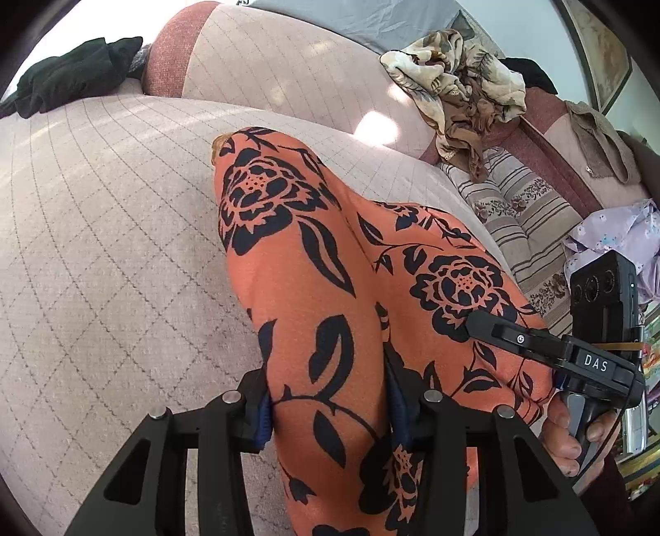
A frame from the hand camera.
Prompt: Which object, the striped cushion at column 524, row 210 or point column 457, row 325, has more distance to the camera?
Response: the striped cushion at column 524, row 210

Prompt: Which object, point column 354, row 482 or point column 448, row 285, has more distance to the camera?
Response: point column 448, row 285

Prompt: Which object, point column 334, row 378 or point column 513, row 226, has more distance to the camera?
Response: point column 513, row 226

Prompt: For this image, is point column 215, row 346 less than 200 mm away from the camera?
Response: yep

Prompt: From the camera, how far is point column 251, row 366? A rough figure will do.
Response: 148 mm

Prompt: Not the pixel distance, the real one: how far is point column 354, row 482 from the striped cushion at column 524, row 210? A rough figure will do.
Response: 766 mm

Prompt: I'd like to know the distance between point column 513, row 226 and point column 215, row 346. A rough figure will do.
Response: 691 mm

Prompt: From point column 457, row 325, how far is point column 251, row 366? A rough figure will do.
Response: 140 mm

